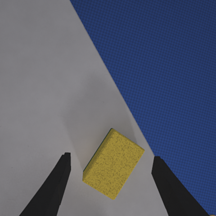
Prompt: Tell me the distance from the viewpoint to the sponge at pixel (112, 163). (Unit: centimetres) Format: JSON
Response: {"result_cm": 23.0}

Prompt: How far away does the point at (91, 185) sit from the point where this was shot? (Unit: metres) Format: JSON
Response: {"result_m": 0.226}

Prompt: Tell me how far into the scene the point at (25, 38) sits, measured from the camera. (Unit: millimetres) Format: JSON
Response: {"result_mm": 248}

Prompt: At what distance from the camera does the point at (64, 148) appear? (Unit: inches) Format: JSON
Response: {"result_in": 10.0}

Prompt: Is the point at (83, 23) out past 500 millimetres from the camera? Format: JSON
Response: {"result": true}

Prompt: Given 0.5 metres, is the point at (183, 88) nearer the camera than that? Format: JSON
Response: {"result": false}

